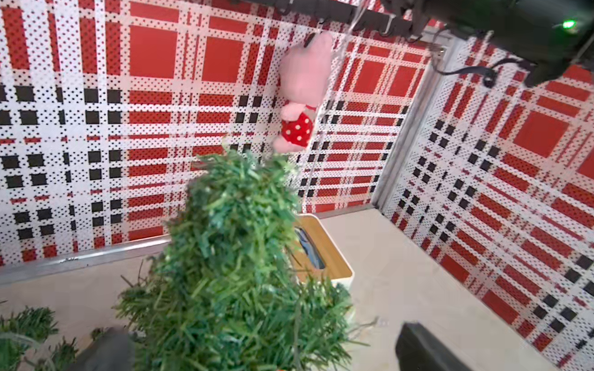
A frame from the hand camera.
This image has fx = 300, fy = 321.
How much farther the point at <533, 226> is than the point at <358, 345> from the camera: 17 cm.
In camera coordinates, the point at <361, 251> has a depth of 75 cm.
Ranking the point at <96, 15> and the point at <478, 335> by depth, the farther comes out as the point at <478, 335>.
